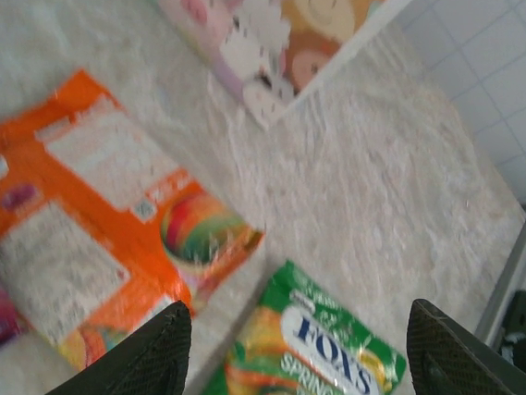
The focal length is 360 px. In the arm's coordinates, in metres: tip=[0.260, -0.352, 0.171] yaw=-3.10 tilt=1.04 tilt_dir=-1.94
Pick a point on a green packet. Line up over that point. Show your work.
Green packet: at (306, 365)
Where the gripper would land: (149, 343)
Offset right in the image: about 0.097 m
Offset up in the image: about -0.012 m
Image right, in the arm's axes = (cos(yaw), sin(yaw)) = (cos(-3.10), sin(-3.10)) = (-0.999, -0.042)
Image up, in the arm's axes = (-sin(yaw), cos(yaw)) = (0.042, -0.999)
Move = offset right * image right + offset up * image up = 0.097 * (-0.999, -0.042) + (-0.012) * (0.042, -0.999) = (-0.097, 0.008) m
Target = tip + move = (0.260, -0.352) + (-0.097, 0.008) = (0.163, -0.344) m
Distance to move = sqrt((-0.097)^2 + 0.008^2) = 0.097 m
Already lined up (within 0.02 m)? 0.097 >= 0.02, so no
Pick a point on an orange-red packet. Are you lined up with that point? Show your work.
Orange-red packet: at (102, 212)
Where the gripper would land: (149, 343)
Offset right in the image: about -0.044 m
Offset up in the image: about 0.068 m
Image right, in the arm's axes = (cos(yaw), sin(yaw)) = (cos(-3.10), sin(-3.10)) = (-0.999, -0.042)
Image up, in the arm's axes = (-sin(yaw), cos(yaw)) = (0.042, -0.999)
Move = offset right * image right + offset up * image up = -0.044 * (-0.999, -0.042) + 0.068 * (0.042, -0.999) = (0.047, -0.066) m
Target = tip + move = (0.260, -0.352) + (0.047, -0.066) = (0.307, -0.418) m
Distance to move = sqrt(0.047^2 + (-0.066)^2) = 0.081 m
Lined up (within 0.02 m)? 0.081 >= 0.02, so no
